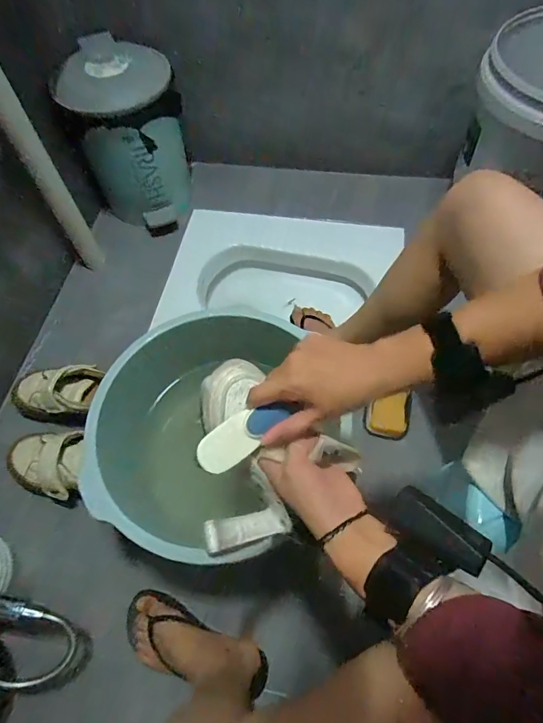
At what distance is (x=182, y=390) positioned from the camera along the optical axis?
0.674m

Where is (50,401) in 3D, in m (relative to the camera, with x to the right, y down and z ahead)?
(-0.414, 0.075, 0.762)

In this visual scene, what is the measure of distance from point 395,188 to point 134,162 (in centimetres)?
69.7

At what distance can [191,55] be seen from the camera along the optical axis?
90.5cm

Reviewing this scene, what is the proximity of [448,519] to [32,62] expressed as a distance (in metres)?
1.042

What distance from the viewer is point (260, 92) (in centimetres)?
101.7

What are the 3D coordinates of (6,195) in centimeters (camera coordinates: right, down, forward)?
(-52.4, -32.8, 80.2)

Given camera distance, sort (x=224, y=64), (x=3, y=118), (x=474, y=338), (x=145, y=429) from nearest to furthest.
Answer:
(x=474, y=338), (x=145, y=429), (x=3, y=118), (x=224, y=64)

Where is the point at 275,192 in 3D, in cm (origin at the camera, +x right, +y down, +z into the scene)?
(1.3, -50.8, 122.2)

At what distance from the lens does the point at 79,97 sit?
833mm

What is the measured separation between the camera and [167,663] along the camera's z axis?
1.929 ft

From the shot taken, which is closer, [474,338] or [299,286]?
[474,338]

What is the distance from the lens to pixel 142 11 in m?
0.816

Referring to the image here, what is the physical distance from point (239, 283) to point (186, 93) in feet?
1.565

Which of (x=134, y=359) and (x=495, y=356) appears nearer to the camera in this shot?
(x=495, y=356)

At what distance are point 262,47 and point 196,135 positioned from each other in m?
0.326

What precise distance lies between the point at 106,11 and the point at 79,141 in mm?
251

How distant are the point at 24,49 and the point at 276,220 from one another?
2.024 ft

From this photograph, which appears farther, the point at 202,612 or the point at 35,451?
the point at 35,451

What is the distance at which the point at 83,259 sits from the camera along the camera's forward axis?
948mm

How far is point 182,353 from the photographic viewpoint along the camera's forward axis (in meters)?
0.668

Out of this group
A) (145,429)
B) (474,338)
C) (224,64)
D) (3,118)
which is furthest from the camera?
(224,64)

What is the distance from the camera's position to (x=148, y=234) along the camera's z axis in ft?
3.462
